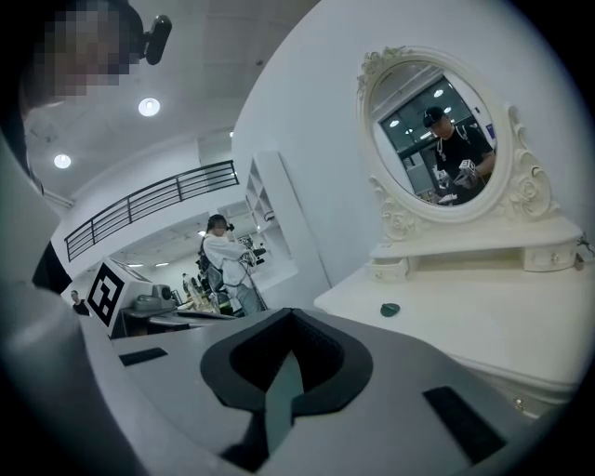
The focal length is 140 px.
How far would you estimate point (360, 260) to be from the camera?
84.2cm

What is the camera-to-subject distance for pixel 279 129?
1102mm

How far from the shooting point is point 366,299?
43.6cm

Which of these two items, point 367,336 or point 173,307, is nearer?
point 367,336

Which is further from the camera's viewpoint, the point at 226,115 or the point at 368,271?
the point at 226,115

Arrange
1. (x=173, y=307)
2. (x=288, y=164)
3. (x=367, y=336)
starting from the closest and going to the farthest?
(x=367, y=336) → (x=173, y=307) → (x=288, y=164)

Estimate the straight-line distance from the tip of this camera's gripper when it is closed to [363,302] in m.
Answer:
0.435

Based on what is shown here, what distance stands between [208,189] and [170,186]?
1086 millimetres

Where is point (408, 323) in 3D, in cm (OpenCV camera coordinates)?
(26.8, 20.6, 25.1)

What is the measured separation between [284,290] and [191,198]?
3416 millimetres

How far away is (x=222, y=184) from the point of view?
3.345 metres

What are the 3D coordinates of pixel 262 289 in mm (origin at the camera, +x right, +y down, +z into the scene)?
(-278, 430, 1110)

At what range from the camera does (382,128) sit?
0.450 meters

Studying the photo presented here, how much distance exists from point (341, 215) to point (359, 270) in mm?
355

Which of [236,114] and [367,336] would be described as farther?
[236,114]

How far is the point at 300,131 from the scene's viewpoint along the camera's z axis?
88.8 cm

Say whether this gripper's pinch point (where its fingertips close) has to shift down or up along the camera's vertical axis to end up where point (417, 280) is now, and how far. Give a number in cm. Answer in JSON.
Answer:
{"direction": "down", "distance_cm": 9.4}

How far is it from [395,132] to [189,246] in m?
5.145

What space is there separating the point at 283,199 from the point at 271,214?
165 millimetres

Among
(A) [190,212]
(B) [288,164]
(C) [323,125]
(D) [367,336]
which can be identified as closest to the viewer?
(D) [367,336]

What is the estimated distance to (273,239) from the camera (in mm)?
1754

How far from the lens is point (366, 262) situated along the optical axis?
0.797 meters

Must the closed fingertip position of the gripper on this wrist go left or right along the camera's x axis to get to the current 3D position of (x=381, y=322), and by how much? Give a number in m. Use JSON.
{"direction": "right", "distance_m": 0.236}

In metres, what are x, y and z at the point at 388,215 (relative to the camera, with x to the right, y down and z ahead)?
(0.415, -0.102, 0.564)

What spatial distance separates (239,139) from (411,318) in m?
3.154

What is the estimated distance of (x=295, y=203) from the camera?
1.246 metres

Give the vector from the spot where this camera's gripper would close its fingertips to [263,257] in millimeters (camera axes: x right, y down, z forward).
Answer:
(-595, 303, 2434)
